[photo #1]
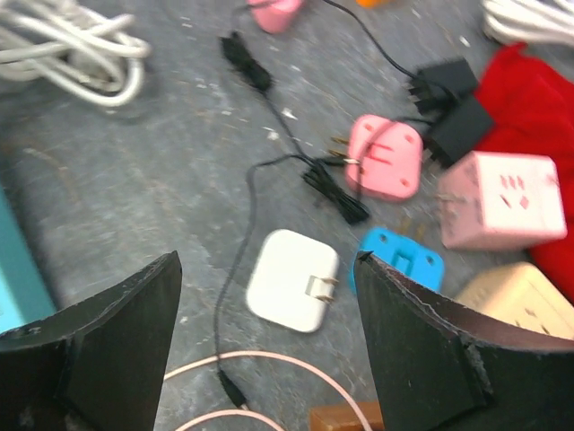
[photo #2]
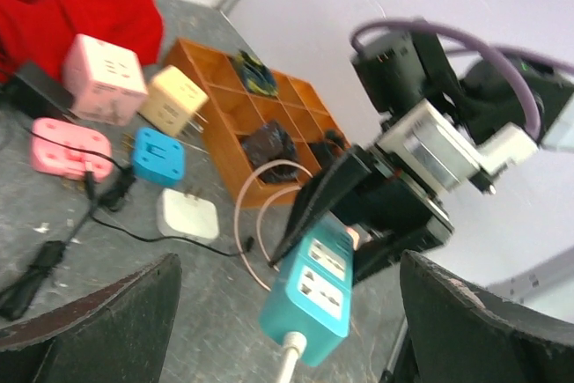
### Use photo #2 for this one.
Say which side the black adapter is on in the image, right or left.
left

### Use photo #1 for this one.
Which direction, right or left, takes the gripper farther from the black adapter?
left

